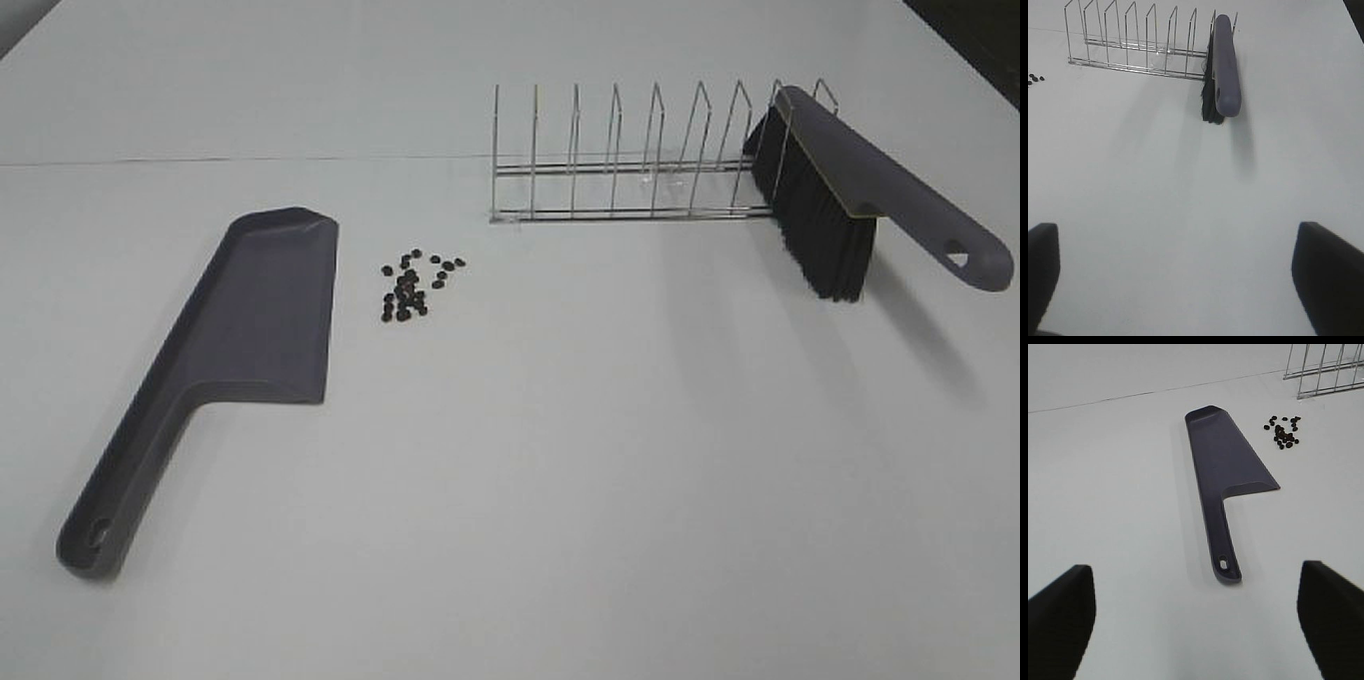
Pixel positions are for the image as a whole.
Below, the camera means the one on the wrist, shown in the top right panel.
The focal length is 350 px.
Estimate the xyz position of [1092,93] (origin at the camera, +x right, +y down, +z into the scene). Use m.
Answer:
(-0.175, -0.127, 0.583)

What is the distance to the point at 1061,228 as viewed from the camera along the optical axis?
403 mm

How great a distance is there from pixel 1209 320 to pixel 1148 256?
0.302ft

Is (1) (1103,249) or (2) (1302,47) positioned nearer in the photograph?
(1) (1103,249)

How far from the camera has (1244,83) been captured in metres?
0.642

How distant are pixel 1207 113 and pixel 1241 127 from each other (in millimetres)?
59

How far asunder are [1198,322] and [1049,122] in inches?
14.19

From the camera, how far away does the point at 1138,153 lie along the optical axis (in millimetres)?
496

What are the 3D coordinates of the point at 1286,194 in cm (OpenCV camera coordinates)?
(11.8, 3.5, 46.9)

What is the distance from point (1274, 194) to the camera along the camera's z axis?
1.533 feet

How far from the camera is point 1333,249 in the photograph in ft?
0.328

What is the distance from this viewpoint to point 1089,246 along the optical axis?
39.1 centimetres

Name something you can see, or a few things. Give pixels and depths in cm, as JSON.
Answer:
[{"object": "brush", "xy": [1222, 67], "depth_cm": 42.8}]

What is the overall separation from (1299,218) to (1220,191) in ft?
0.338

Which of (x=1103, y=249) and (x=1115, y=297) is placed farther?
(x=1103, y=249)

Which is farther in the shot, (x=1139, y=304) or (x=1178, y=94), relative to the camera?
(x=1178, y=94)

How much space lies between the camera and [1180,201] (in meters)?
0.446

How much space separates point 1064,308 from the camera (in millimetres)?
345
